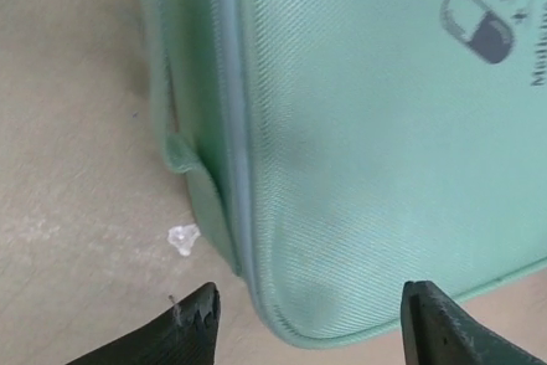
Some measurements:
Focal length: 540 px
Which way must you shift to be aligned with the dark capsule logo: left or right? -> right
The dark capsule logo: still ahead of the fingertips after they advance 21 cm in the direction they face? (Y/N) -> N
